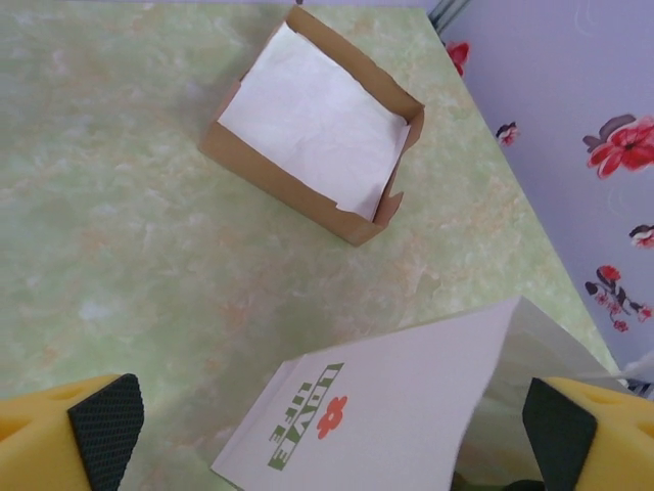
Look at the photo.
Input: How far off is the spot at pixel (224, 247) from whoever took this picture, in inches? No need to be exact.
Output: 15 inches
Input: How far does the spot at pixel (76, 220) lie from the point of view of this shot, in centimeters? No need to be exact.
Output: 34 centimeters
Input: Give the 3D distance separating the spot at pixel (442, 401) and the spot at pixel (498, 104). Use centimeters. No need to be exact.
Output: 69 centimeters
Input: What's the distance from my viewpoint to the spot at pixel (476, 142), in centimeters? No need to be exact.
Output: 64 centimeters
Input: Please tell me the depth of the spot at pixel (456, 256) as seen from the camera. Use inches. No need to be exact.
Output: 21 inches
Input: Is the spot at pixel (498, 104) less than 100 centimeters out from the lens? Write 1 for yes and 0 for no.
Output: 1
